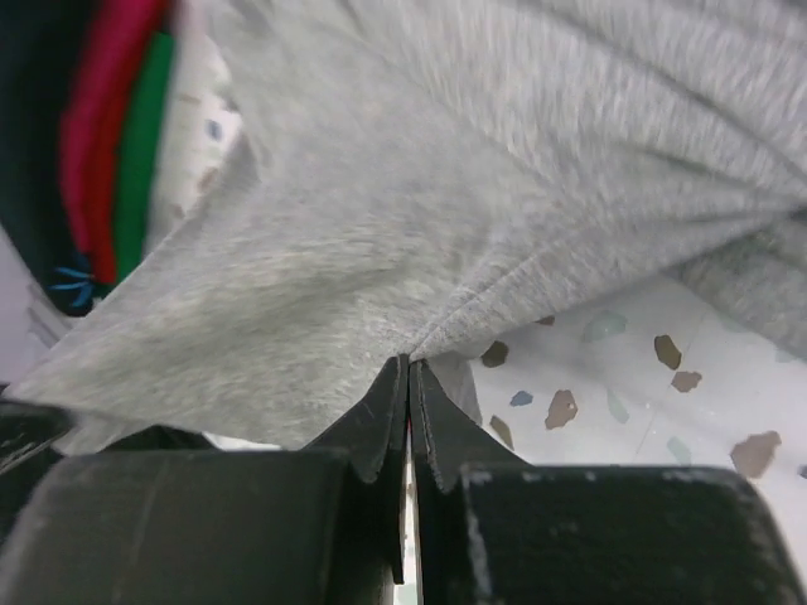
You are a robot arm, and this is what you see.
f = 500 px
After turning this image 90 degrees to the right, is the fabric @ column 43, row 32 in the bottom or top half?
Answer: top
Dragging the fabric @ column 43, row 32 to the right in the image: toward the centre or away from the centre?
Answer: toward the centre
